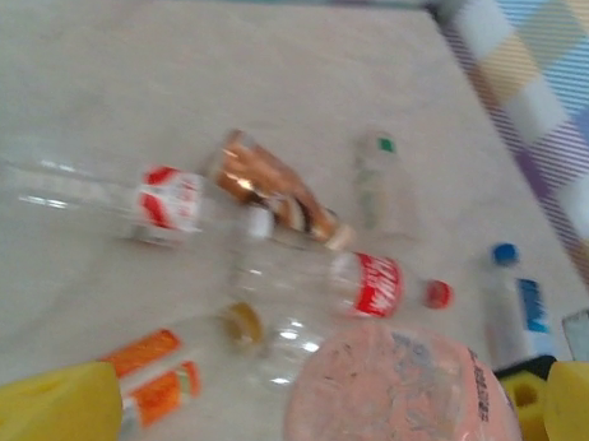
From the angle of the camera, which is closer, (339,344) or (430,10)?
(339,344)

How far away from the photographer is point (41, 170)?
443 millimetres

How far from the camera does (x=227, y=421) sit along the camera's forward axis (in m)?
0.423

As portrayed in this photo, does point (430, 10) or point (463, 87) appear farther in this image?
point (430, 10)

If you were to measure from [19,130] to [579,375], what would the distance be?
480 mm

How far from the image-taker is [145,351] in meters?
0.368

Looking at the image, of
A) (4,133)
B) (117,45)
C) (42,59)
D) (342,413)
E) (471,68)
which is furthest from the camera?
(471,68)

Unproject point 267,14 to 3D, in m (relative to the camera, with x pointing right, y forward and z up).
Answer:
(-0.036, 0.651, 0.271)

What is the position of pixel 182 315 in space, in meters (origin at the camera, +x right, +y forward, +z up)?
(-0.096, 0.444, -0.082)

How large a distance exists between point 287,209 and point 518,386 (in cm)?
30.3

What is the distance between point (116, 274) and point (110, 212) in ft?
0.175

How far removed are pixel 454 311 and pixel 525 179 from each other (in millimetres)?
373

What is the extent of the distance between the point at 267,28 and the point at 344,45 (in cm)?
11.9

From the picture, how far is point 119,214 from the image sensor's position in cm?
41.8

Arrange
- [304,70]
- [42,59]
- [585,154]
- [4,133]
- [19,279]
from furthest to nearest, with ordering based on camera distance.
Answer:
1. [585,154]
2. [304,70]
3. [42,59]
4. [4,133]
5. [19,279]

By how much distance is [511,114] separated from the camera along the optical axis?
32.46 inches

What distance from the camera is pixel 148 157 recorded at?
492 mm

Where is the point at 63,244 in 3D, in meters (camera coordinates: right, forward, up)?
(-0.190, 0.426, -0.019)

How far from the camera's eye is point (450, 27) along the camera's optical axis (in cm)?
88.2

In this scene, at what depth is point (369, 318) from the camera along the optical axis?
0.492 meters

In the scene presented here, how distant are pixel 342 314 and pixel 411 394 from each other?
377 millimetres

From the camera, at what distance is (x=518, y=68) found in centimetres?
79.8

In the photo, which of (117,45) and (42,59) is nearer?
(42,59)
